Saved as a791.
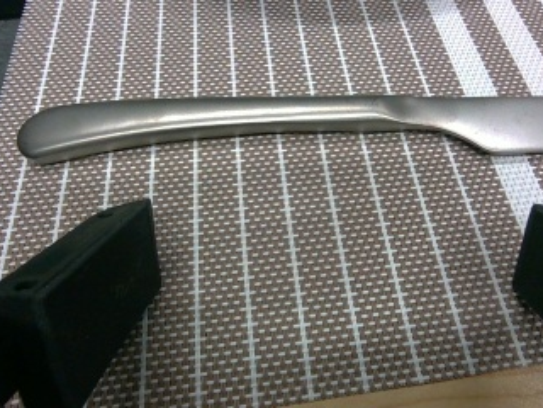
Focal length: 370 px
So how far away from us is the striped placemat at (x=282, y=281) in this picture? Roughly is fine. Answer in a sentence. The image puts the striped placemat at (x=282, y=281) at a depth of 0.10m.
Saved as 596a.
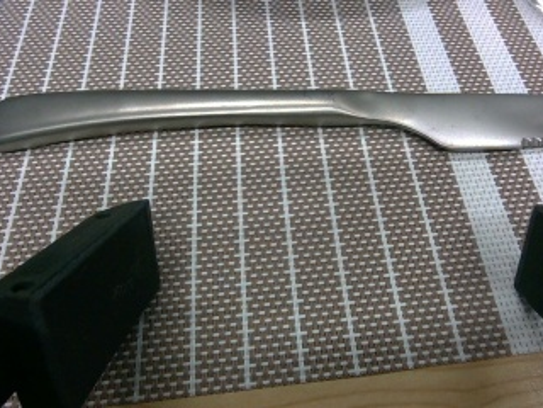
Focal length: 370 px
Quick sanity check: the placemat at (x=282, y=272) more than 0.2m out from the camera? no
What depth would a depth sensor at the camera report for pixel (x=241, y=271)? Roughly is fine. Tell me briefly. Measured from the camera, pixel (x=241, y=271) is 0.10m away.
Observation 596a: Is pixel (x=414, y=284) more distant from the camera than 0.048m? yes
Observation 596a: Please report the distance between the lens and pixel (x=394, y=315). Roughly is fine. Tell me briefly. The depth at pixel (x=394, y=315) is 0.09m.
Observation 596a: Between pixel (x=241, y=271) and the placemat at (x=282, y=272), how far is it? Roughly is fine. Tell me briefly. Going straight from the placemat at (x=282, y=272) to pixel (x=241, y=271) covers 0.01m.
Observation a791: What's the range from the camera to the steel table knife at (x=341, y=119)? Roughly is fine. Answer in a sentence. The distance between the camera and the steel table knife at (x=341, y=119) comes out to 0.11m.
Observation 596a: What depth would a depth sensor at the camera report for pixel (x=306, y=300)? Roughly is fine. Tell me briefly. The depth of pixel (x=306, y=300) is 0.09m.
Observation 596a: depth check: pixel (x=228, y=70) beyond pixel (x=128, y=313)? yes
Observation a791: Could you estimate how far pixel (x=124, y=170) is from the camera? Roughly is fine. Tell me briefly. Pixel (x=124, y=170) sits 0.11m from the camera.
